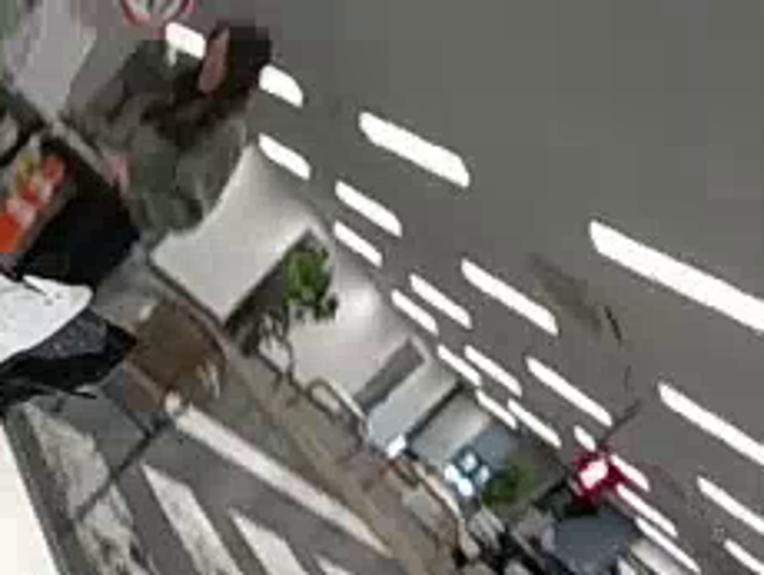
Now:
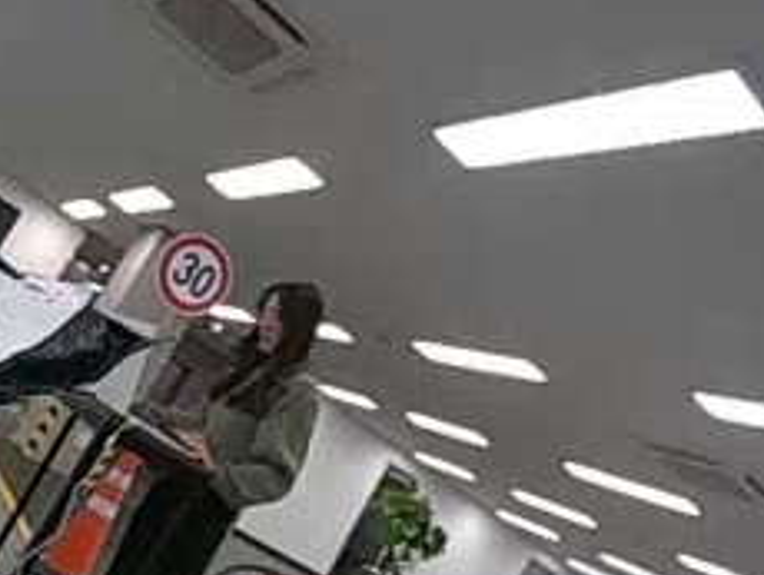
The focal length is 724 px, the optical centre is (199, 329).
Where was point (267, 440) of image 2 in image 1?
[186, 175]
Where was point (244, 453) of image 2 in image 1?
[163, 184]
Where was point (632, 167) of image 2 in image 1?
out of view
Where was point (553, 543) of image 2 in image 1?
[430, 333]
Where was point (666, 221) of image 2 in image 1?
[629, 51]
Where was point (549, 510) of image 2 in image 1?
[436, 301]
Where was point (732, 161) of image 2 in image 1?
[711, 3]
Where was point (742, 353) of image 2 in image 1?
[645, 198]
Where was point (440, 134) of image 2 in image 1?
out of view
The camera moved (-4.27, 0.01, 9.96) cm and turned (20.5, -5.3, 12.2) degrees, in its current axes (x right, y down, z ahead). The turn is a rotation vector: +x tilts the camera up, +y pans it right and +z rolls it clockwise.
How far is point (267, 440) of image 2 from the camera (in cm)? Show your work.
Same point in image 1: (186, 175)
Lens distortion: small
Corrected for the turn = (186, 175) rotated by (-20.5, 5.3, -12.2) degrees = (249, 434)
Disparity in x = 249 − 267 = -18 px
Pixels from centre = 249 − 199 = 50 px
Depth = (focal length × move right − pixels from centre × move ahead) / disparity = (724 × (-4.27) − 50 × 9.96) / (-18) = (-3091.48 − 498) / (-18) = -3589.48 / (-18) = 199.4 cm
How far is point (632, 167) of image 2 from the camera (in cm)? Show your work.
Same point in image 1: out of view, so can't triangulate
Estimated depth ≈ 263.1 cm
